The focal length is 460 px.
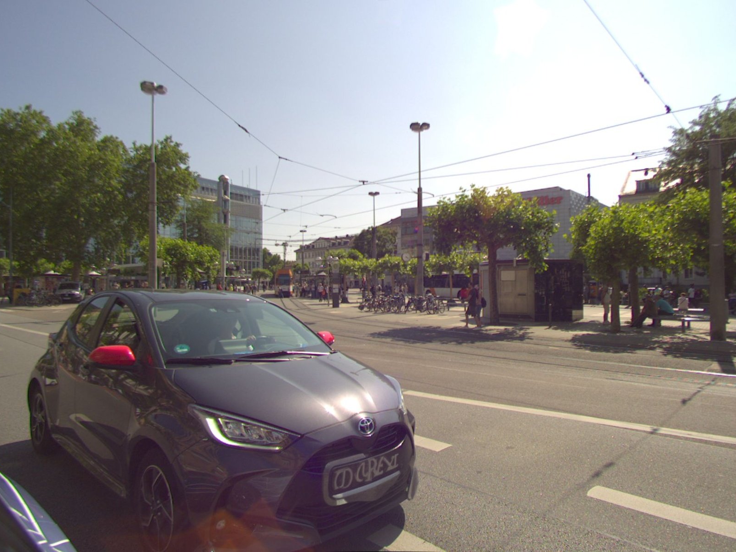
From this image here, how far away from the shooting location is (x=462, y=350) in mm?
13287

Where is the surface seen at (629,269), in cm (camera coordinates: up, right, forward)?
(27, 1098, 1882)

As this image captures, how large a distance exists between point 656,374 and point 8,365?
13.8 m

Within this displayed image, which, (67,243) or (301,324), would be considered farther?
(67,243)

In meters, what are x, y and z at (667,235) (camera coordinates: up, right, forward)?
(1.33, 10.20, 15.19)

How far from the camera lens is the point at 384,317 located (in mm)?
27829

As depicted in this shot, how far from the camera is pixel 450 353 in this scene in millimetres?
13075

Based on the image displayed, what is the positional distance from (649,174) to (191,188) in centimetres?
4214

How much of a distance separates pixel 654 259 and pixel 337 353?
11172 mm

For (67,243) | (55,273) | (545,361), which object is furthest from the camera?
(55,273)

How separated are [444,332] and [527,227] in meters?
5.26

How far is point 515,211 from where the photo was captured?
1942 centimetres

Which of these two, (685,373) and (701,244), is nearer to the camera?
(685,373)

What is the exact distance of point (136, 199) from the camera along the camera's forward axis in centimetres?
4955

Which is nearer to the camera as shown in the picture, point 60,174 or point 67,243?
point 60,174

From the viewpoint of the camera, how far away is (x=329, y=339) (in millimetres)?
17209

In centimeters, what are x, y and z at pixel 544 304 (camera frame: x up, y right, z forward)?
(-124, 790, 2012)

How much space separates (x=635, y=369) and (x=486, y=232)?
9.01 m

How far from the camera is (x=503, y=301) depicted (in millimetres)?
20967

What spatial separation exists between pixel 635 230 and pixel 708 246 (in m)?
2.34

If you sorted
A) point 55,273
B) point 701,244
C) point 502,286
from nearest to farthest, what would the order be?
point 701,244 → point 502,286 → point 55,273

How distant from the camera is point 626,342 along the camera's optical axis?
14.4 metres

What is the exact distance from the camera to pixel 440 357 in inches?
472
